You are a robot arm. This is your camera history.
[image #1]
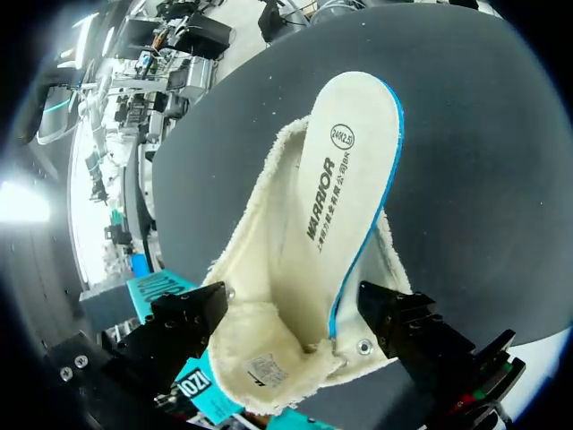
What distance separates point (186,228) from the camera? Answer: About 12.5 inches.
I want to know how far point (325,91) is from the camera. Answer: It's about 3.0 inches away.
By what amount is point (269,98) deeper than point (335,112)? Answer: Looks like 3.7 inches.
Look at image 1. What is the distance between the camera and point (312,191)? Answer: About 4.0 inches from the camera.
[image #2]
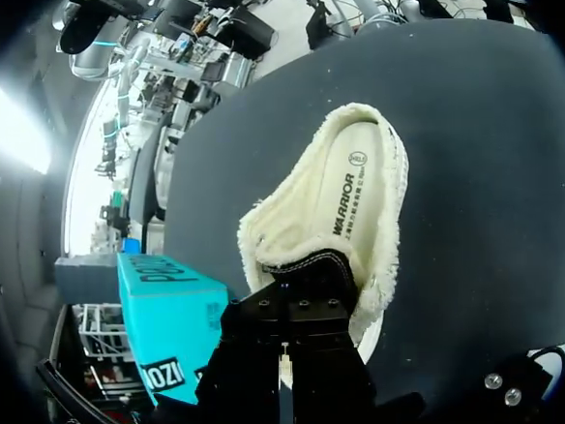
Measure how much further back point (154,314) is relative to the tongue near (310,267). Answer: Estimated 3.7 inches.
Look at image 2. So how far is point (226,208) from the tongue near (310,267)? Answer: That's roughly 9.5 inches.
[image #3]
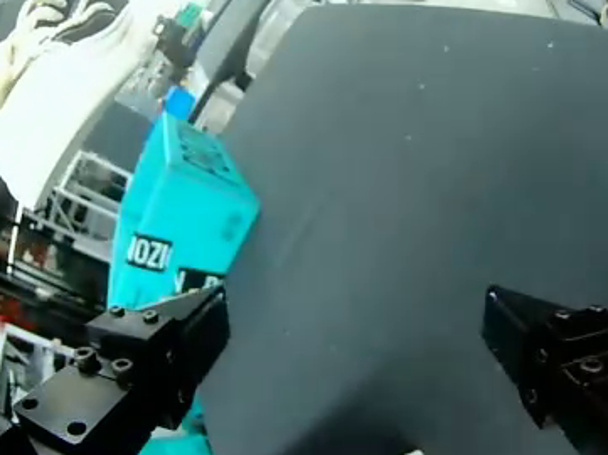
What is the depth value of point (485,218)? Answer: About 9.6 inches.
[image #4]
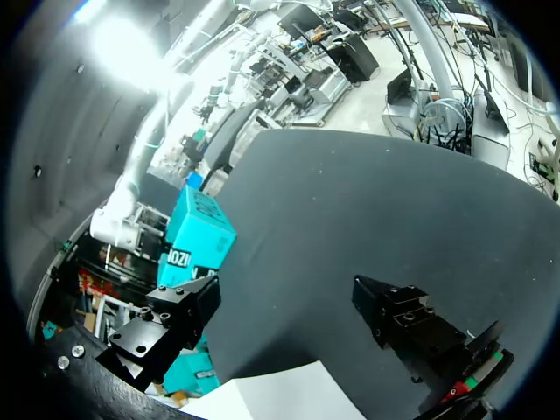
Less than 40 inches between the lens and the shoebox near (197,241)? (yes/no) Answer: Yes.
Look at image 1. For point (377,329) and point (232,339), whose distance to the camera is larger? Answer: It's point (232,339).
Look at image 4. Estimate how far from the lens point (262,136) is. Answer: Approximately 29.0 inches.
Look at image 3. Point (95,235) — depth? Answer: Point (95,235) sits about 150.8 inches away.
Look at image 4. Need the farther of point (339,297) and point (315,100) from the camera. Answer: Point (315,100) sits farther back.
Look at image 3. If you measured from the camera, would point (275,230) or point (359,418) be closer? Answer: The nearer one is point (359,418).
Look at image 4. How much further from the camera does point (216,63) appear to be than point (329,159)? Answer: Looks like 131.2 inches.
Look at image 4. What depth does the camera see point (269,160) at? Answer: About 22.6 inches from the camera.
